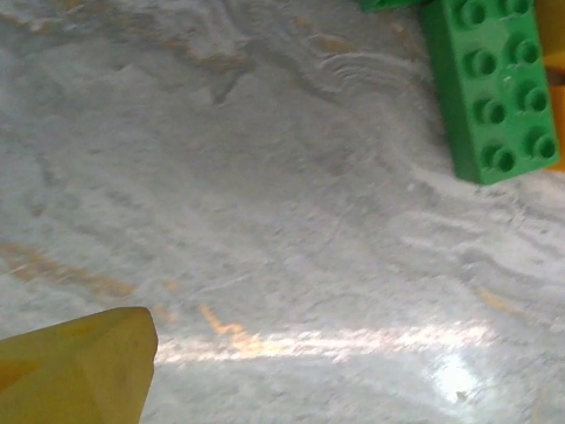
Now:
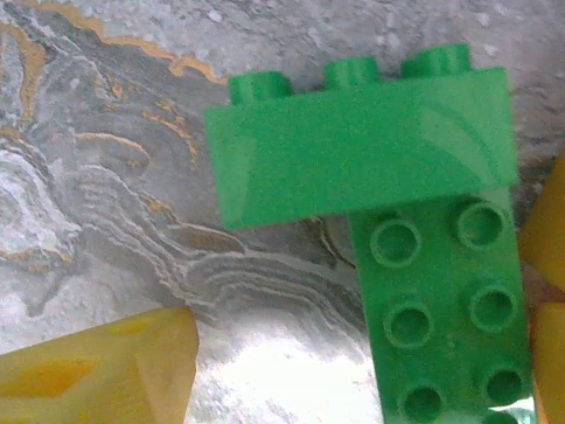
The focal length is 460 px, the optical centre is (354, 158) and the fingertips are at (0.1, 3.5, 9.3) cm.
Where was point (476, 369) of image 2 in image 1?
[522, 92]
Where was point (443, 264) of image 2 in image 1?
[500, 26]
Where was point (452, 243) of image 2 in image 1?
[503, 15]
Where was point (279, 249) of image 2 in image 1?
[380, 50]
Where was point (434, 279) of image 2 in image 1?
[496, 36]
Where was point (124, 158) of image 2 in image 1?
out of view
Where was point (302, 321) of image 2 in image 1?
[395, 101]
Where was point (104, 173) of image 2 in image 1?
[265, 0]
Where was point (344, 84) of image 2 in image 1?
out of view
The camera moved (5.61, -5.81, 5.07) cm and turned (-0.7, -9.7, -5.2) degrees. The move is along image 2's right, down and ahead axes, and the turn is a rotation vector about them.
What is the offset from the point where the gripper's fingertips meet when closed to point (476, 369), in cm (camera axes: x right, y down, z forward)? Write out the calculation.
Same point in image 1: (522, 92)
Lens distortion: small
With the camera's turn undone = (522, 92) rotated by (0.7, 9.7, 5.2) degrees = (624, 101)
Shift in y = 101 − 369 = -268 px
Pixels from centre = 101 − 158 = -57 px
Depth = (focal length × move down − pixels from centre × move ahead) / shift = (460 × (-5.81) − (-57) × 5.07) / (-268) = (-2672.6 − (-288.99)) / (-268) = -2383.61 / (-268) = 8.9 cm
Right of the camera = (x − centre x) × depth / focal length = (476 − 354) × 8.9 / 460 = 2.4 cm
Down from the camera = (y − centre y) × depth / focal length = (369 − 158) × 8.9 / 460 = 4.1 cm
From the fingertips = (right, down, depth) − fingertips = (2.4, 4.1, 8.9) − (0.1, 3.5, 9.3) = (2.3, 0.6, -0.4) cm
Would closing now pinch that exact spot? maybe
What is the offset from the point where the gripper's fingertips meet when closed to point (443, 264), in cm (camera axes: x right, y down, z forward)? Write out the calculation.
Same point in image 1: (500, 26)
Lens distortion: small
With the camera's turn undone = (500, 26) rotated by (0.7, 9.7, 5.2) degrees = (605, 28)
Shift in y = 28 − 264 = -236 px
Pixels from centre = 28 − 158 = -130 px
Depth = (focal length × move down − pixels from centre × move ahead) / shift = (460 × (-5.81) − (-130) × 5.07) / (-236) = (-2672.6 − (-659.1)) / (-236) = -2013.5 / (-236) = 8.5 cm
Right of the camera = (x − centre x) × depth / focal length = (443 − 354) × 8.5 / 460 = 1.6 cm
Down from the camera = (y − centre y) × depth / focal length = (264 − 158) × 8.5 / 460 = 2.0 cm
From the fingertips = (right, down, depth) − fingertips = (1.6, 2.0, 8.5) − (0.1, 3.5, 9.3) = (1.5, -1.5, -0.8) cm
Would closing now pinch that exact spot? maybe
